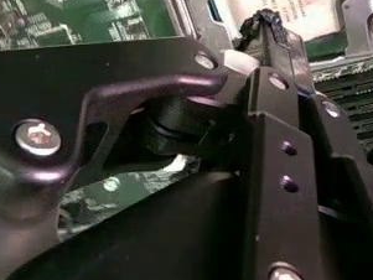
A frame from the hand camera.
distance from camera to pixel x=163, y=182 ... 24.3 centimeters
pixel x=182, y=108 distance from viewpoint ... 11.1 centimeters
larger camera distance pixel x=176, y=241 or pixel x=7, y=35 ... Pixel x=7, y=35
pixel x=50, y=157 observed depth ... 7.5 centimeters
